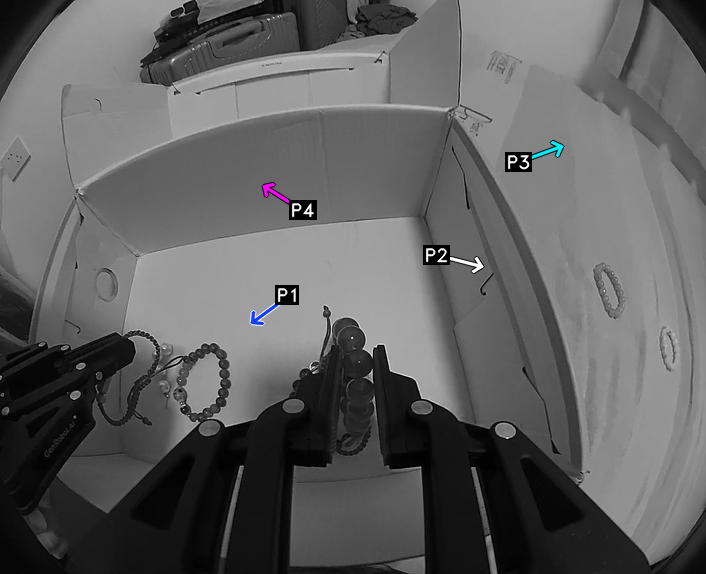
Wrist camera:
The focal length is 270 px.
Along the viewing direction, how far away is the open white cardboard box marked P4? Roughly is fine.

It's about 8 inches away.

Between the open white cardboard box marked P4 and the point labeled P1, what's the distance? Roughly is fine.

It comes to 4 inches.

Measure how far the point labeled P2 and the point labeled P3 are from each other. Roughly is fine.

About 18 inches, straight-line.

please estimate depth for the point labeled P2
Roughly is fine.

Estimated at 6 inches.

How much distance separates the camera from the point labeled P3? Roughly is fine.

Around 15 inches.

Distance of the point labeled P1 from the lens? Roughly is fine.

Approximately 8 inches.

